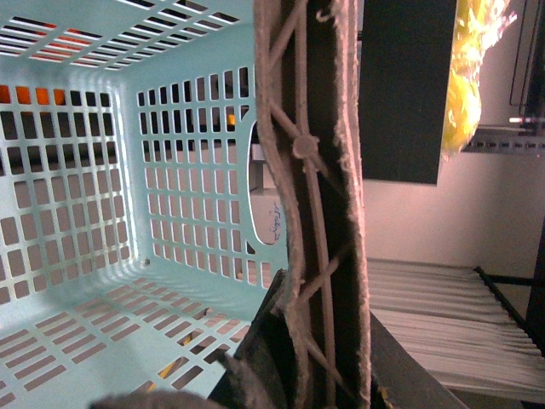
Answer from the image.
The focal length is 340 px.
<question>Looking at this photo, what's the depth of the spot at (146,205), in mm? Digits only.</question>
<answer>366</answer>
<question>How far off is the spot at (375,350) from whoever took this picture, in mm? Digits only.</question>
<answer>71</answer>
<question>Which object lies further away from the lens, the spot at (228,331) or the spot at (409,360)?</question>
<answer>spot at (228,331)</answer>
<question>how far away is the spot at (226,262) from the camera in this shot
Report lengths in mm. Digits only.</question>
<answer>340</answer>
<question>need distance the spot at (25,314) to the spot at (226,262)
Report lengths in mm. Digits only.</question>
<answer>179</answer>
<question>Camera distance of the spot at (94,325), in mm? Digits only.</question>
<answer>292</answer>
